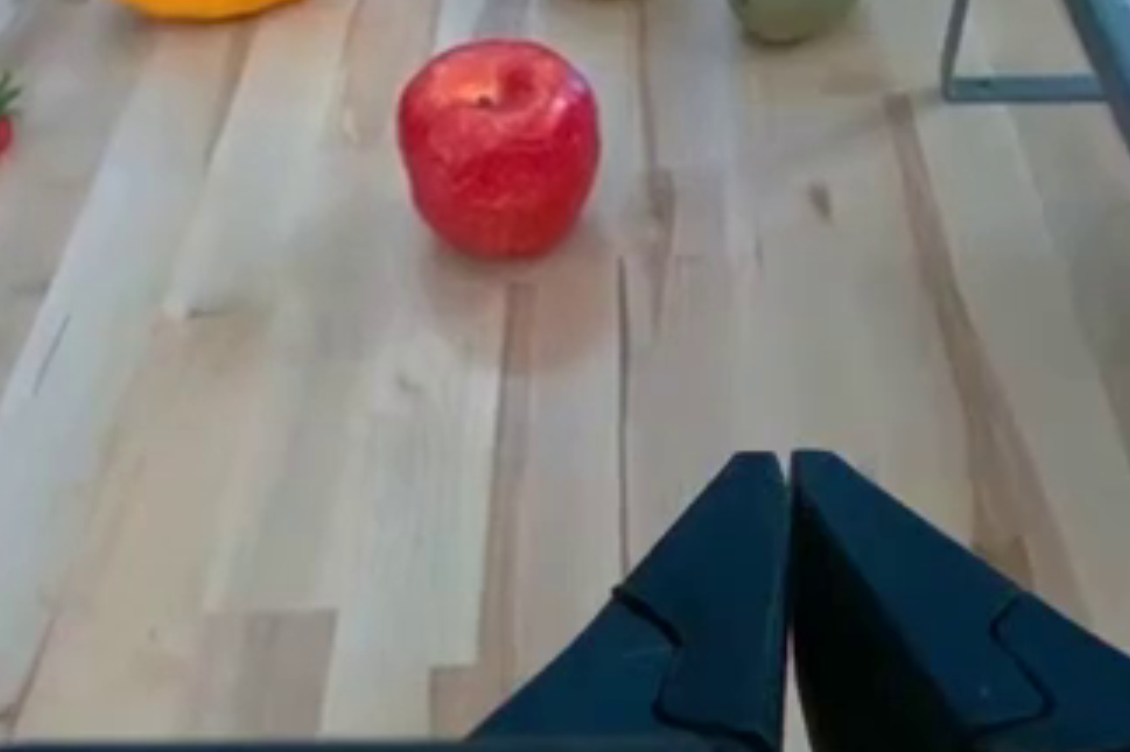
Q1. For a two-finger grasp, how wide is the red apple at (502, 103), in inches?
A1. approximately 2.8in

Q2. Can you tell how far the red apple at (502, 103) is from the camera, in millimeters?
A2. approximately 408mm

